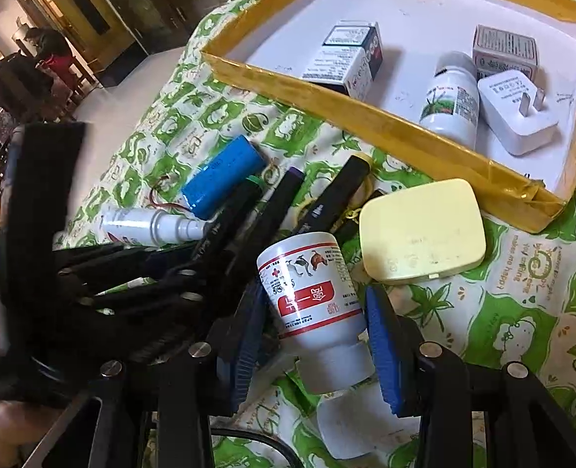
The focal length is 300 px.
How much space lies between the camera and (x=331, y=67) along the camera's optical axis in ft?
0.572

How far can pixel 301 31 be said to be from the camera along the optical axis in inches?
10.22

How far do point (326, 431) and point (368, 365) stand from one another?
0.120 ft

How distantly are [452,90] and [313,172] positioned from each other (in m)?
0.101

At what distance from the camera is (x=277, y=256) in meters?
0.112

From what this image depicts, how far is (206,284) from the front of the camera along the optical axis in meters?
0.149

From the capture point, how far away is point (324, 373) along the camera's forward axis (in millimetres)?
102

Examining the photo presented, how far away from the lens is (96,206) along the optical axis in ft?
0.915

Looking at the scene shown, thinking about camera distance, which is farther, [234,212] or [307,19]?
[307,19]

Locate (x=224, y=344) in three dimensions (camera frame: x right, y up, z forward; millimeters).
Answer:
(-19, -32, 83)

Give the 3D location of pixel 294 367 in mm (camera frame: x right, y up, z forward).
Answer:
(2, -69, 147)

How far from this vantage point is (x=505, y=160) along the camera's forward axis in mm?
141

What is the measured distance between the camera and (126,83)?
6.592 feet

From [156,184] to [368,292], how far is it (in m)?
0.207

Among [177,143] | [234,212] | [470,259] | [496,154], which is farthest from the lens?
[177,143]

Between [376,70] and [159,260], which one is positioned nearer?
[159,260]

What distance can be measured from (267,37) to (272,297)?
0.287 metres

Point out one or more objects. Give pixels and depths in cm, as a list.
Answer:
- yellow-rimmed tray (359, 115): 15.7 cm
- pale yellow case (423, 231): 13.2 cm
- red-labelled white bottle (314, 302): 10.4 cm
